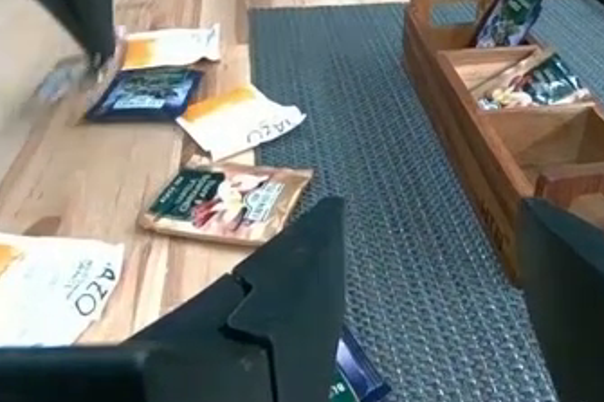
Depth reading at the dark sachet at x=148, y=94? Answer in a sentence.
In this image, the depth of the dark sachet at x=148, y=94 is roughly 0.41 m.

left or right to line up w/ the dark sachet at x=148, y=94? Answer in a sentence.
The side of the gripper that the dark sachet at x=148, y=94 is on is the left.

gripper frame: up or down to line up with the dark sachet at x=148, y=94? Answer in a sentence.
For pointing at the dark sachet at x=148, y=94, the required vertical shift in the end effector's frame is down.

